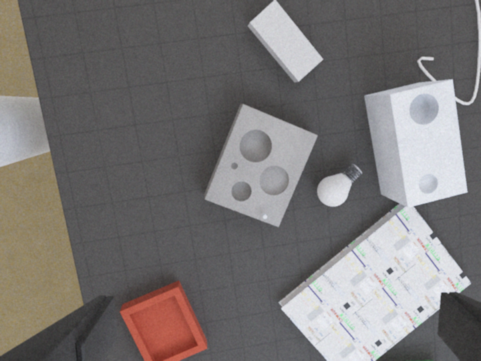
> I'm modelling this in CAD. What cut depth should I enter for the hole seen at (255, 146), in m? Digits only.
0.015
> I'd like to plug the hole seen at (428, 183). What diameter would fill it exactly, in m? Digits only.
0.021
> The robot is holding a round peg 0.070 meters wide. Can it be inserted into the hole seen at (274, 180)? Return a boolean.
false
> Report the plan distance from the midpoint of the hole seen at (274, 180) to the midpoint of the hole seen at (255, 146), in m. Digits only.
0.043
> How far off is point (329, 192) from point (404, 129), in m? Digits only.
0.102
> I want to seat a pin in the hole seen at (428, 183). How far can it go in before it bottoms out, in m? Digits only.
0.007
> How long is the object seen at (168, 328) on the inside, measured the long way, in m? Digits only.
0.068
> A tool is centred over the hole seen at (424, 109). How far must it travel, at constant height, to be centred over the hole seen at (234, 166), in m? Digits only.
0.196
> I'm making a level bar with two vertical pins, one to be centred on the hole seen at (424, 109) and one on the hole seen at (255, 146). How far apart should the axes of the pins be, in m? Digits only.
0.169
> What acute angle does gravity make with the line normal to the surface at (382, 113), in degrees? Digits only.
90
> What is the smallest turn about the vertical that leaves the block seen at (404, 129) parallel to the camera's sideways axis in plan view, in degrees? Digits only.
77
